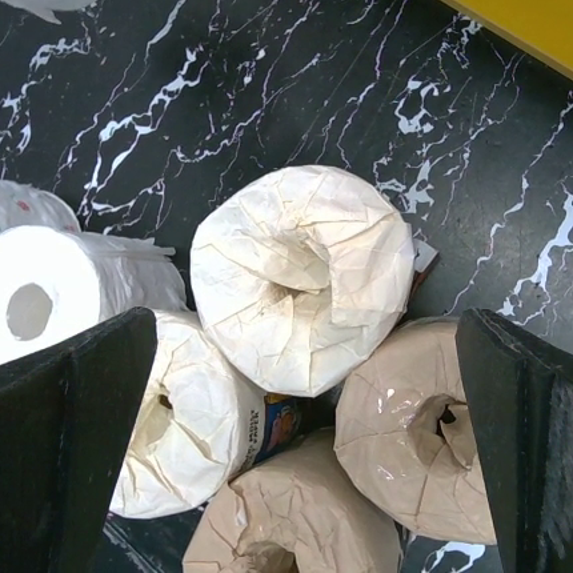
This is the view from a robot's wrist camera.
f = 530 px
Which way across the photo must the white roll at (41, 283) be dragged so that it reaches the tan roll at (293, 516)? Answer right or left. right
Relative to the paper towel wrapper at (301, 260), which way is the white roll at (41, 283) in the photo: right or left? left
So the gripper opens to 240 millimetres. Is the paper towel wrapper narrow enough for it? yes
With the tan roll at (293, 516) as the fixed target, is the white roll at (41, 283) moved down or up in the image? down
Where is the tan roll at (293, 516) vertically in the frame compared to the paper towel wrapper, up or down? down
